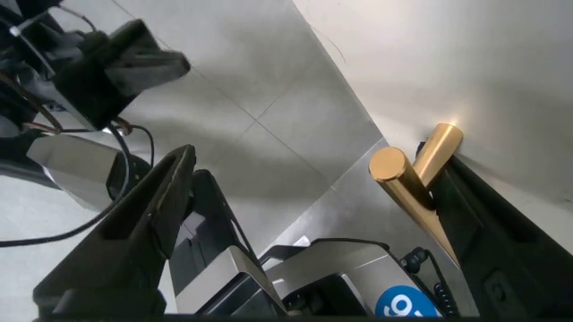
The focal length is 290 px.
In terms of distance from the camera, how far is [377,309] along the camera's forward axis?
0.54 metres

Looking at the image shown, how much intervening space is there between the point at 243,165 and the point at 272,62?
0.940 ft

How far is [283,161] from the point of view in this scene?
82.1cm

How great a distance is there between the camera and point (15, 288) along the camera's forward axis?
2.212 ft

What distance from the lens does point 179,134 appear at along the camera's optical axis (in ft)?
2.15

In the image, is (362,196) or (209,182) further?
(362,196)

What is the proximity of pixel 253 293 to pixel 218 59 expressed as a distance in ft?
1.43

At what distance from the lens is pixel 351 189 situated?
87.7cm

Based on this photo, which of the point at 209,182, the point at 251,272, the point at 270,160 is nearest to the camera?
the point at 251,272

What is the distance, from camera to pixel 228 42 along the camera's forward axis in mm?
563

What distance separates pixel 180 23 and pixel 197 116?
197 millimetres

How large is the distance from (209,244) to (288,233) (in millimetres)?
512

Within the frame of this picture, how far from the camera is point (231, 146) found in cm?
73.3

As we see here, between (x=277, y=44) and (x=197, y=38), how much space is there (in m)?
0.16

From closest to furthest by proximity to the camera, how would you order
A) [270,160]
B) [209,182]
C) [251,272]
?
[251,272] < [209,182] < [270,160]

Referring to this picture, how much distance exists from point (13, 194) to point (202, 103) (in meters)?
0.41

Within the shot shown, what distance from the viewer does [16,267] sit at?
65.2 centimetres

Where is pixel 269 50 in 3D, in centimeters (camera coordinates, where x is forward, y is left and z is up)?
(60.2, 3.3, 22.8)

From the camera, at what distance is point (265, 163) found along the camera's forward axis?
80.6 centimetres

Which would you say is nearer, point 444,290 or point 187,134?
point 444,290

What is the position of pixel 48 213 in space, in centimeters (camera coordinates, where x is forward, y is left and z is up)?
(61.7, 50.6, -11.2)

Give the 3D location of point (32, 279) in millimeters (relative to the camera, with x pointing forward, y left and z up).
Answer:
(678, 593, -278)

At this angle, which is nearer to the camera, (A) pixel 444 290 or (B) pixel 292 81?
(A) pixel 444 290
